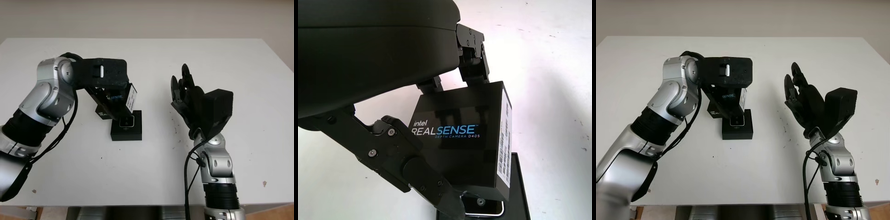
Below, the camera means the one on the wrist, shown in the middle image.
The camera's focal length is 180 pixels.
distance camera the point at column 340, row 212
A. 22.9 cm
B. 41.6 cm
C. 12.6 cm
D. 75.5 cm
A
